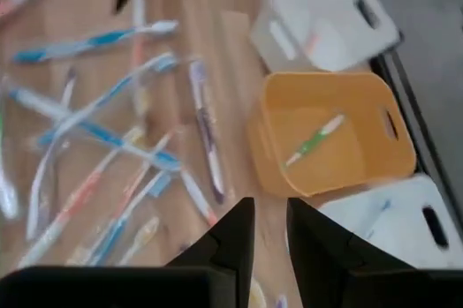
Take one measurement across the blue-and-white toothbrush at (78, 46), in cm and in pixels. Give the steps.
Actual size ≈ 18.8 cm
Opposite edges: (13, 60), (177, 25)
Size in the image = √((177 − 13)² + (60 − 25)²) = 168 px
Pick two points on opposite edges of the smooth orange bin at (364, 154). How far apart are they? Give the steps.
Actual size ≈ 15.9 cm
Opposite edges: (317, 73), (340, 187)
Size in the image = √((340 − 317)² + (187 − 73)²) = 116 px
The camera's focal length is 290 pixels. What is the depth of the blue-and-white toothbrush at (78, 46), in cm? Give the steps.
Depth = focal length × actual size / size in the image = 290 × 18.8 / 168 = 32.5 cm
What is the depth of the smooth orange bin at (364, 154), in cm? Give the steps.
Depth = focal length × actual size / size in the image = 290 × 15.9 / 116 = 39.8 cm
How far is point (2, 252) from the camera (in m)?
0.25
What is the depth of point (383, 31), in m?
0.44
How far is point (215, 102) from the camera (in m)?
0.38
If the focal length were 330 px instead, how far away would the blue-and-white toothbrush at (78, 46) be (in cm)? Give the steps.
Depth = focal length × actual size / size in the image = 330 × 18.8 / 168 = 36.9 cm
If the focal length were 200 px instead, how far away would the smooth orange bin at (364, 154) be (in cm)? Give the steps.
Depth = focal length × actual size / size in the image = 200 × 15.9 / 116 = 27.4 cm
